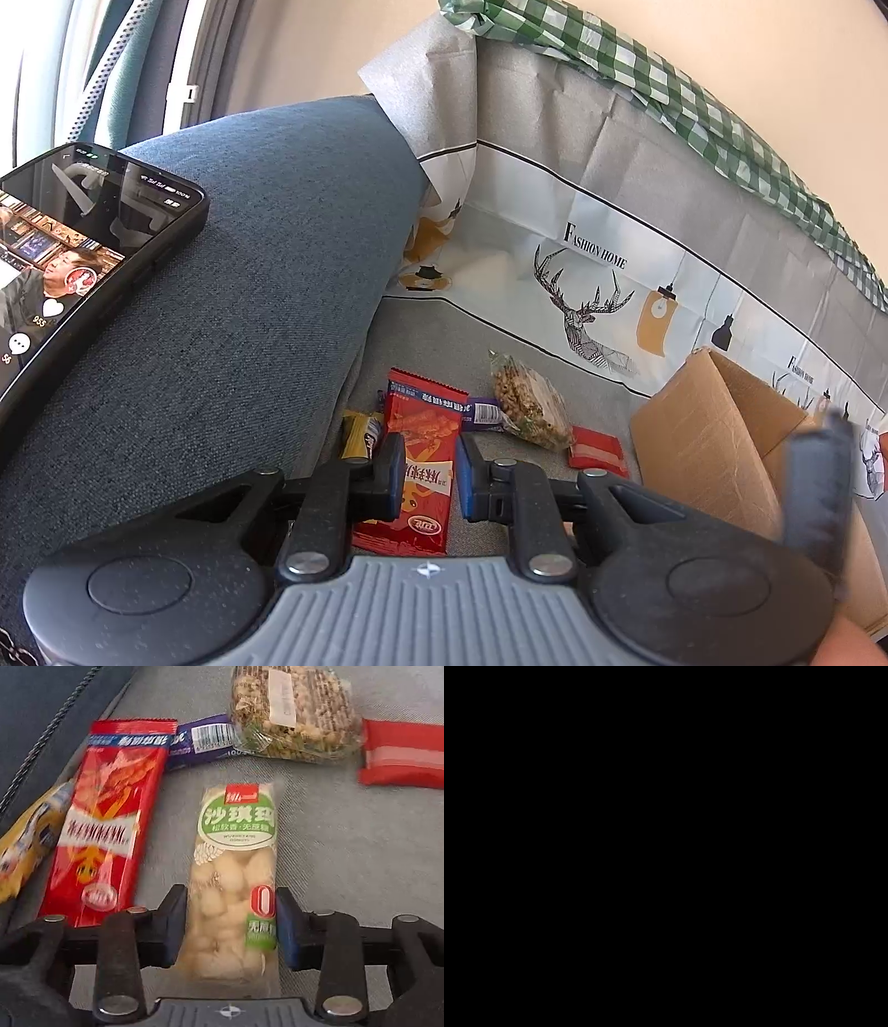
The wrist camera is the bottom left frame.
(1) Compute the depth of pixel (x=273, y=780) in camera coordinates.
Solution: 227 millimetres
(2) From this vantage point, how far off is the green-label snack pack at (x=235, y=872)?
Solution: 136 millimetres
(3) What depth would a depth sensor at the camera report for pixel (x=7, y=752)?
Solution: 207 millimetres
